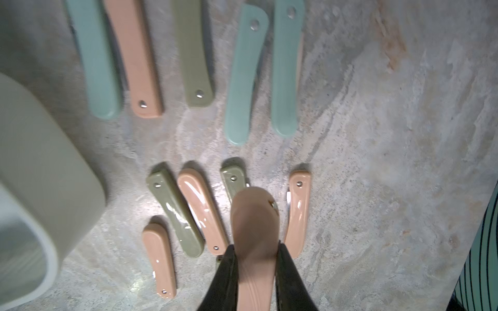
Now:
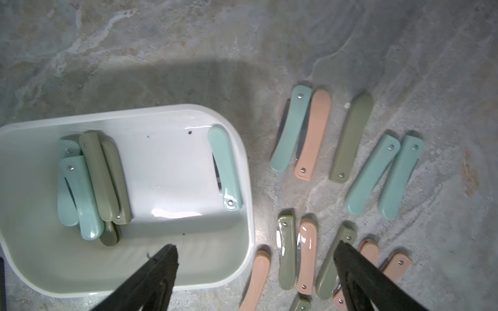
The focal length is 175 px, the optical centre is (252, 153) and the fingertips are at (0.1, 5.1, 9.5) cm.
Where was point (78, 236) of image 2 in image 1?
out of view
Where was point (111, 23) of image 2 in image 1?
out of view
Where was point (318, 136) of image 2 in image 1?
[136, 42]
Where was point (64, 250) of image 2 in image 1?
out of view
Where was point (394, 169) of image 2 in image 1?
[273, 61]
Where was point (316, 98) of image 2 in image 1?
out of view
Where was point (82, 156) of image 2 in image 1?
out of view
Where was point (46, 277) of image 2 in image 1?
out of view
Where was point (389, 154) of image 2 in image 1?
[256, 37]
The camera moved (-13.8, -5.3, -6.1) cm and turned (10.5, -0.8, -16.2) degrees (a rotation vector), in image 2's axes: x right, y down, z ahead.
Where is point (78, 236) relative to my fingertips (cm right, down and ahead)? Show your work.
Same point in image 1: out of view, so can't triangulate
Estimated depth ≈ 22.1 cm
Right of the camera ≈ -22.0 cm
Down from the camera ≈ 9.8 cm
Offset = (right, down, depth) − fingertips = (-22.0, 9.8, 22.1) − (0.1, 5.1, 9.5) = (-22.1, 4.7, 12.6) cm
Would closing now pinch that exact spot? no
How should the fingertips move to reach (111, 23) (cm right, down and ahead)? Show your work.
Same point in image 1: out of view, so can't triangulate
Estimated depth ≈ 19.1 cm
Right of the camera ≈ -15.5 cm
Down from the camera ≈ -13.2 cm
Offset = (right, down, depth) − fingertips = (-15.5, -13.2, 19.1) − (0.1, 5.1, 9.5) = (-15.6, -18.3, 9.6) cm
Would closing now pinch that exact spot? no
